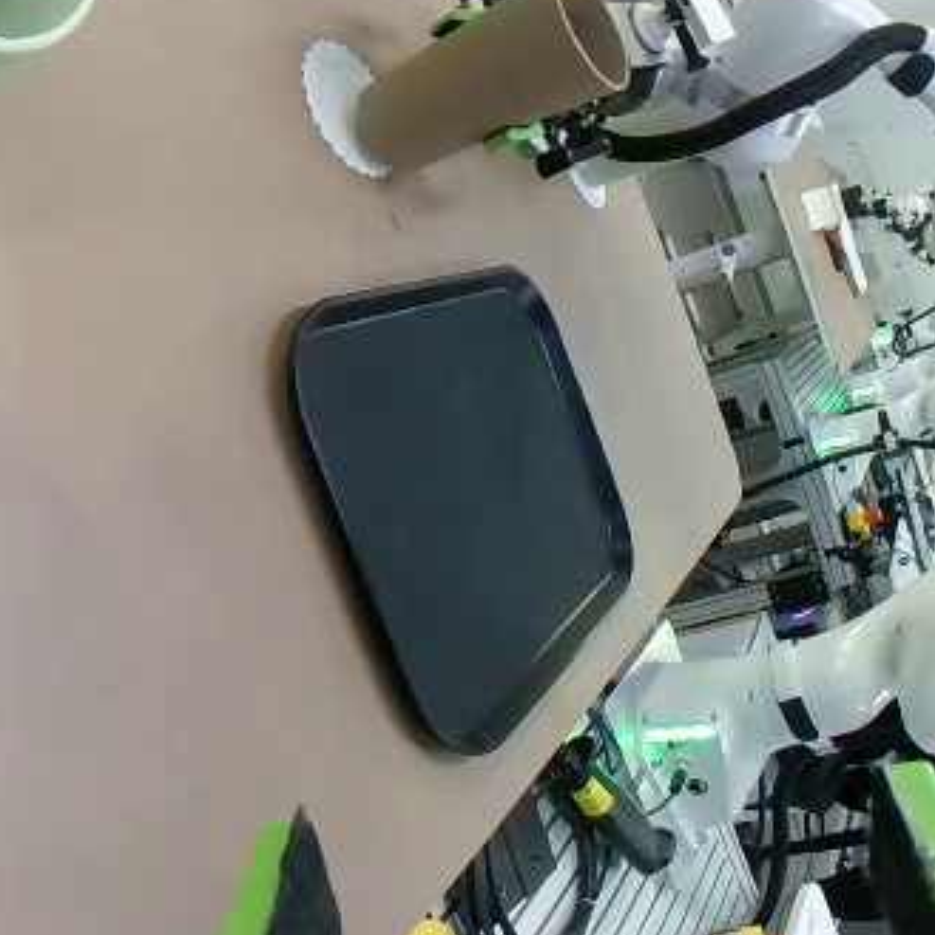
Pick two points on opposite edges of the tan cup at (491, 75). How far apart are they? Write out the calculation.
Real size: about 17.6 cm
Edges: (361, 141), (610, 16)
Apparent size = sqrt((610 - 361)^2 + (141 - 16)^2) = 279 px
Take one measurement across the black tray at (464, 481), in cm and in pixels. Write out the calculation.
Real size: about 26.4 cm
Edges: (393, 291), (543, 690)
Apparent size = sqrt((543 - 393)^2 + (690 - 291)^2) = 426 px
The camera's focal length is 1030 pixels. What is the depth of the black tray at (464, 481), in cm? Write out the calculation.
Distance from the camera = focal length * real size / apparent size = 1030 * 26.4 / 426 = 63.8 cm
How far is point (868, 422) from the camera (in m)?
2.692
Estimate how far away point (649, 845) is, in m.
0.937
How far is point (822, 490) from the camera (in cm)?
240.4
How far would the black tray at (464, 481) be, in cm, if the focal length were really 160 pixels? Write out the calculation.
Distance from the camera = focal length * real size / apparent size = 160 * 26.4 / 426 = 9.9 cm
